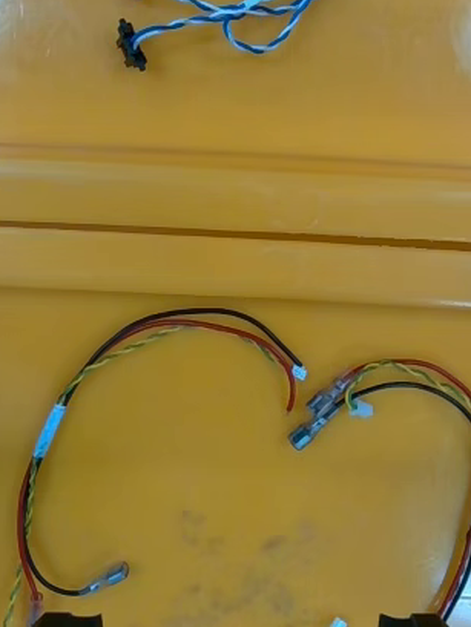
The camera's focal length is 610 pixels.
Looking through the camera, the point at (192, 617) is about 0.252 m away.
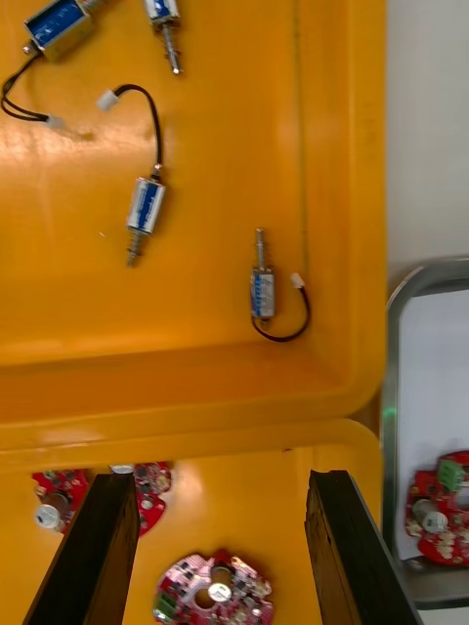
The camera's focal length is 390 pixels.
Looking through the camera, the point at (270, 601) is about 0.291 m away.
